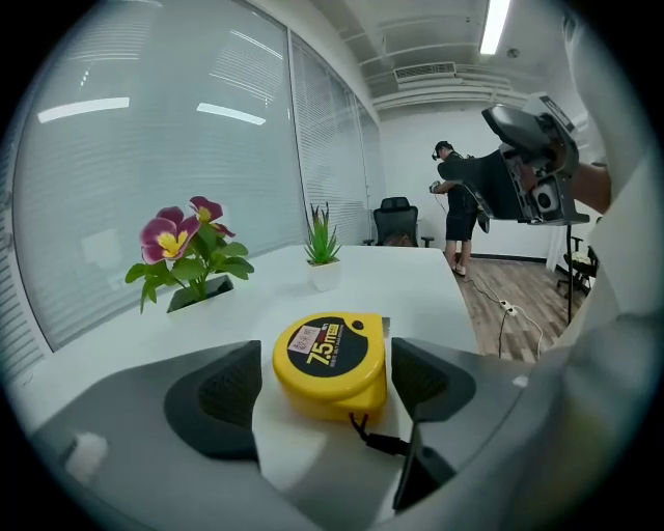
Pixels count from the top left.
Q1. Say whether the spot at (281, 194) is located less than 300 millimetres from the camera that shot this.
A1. no

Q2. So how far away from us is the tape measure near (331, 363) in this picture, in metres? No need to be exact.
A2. 0.08 metres, roughly.

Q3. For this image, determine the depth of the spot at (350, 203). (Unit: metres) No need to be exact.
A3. The spot at (350, 203) sits about 1.25 metres away.

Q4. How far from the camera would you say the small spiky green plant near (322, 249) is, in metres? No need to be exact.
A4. Roughly 0.24 metres.

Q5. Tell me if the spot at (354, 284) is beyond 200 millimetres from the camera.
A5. yes

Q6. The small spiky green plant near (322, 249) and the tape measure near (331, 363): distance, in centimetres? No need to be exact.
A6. I'd say 18 centimetres.

